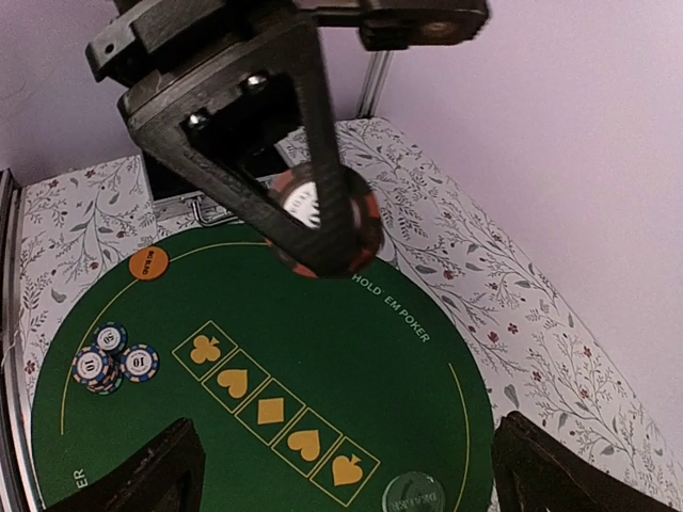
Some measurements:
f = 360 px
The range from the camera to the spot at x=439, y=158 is 26.1 inches.
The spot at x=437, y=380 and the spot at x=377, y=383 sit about 2.8 inches from each other.
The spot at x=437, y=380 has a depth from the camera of 14.8 inches.
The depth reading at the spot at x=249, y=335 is 14.3 inches.
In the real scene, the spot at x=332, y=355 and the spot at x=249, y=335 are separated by 3.5 inches, point to point.
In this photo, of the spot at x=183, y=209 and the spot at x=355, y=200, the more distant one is the spot at x=183, y=209.
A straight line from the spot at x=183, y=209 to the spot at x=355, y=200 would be 15.4 inches long.
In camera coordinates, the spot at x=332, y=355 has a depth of 14.6 inches.
